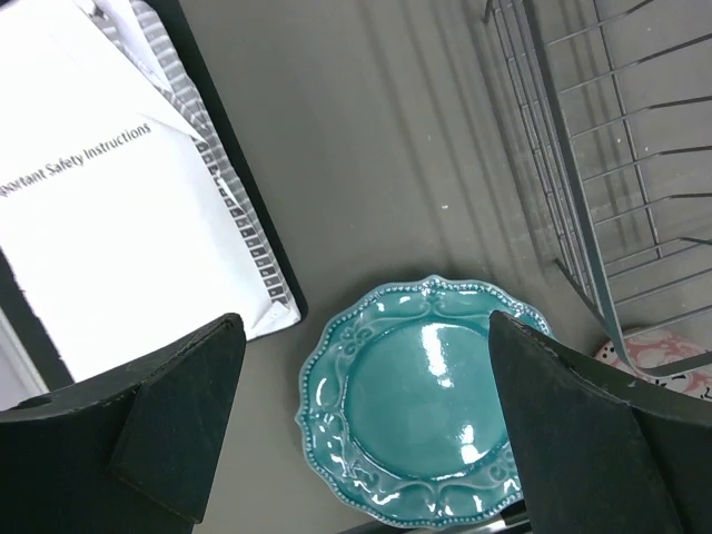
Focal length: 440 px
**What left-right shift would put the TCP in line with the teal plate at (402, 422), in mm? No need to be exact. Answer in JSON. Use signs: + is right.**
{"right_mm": 30}

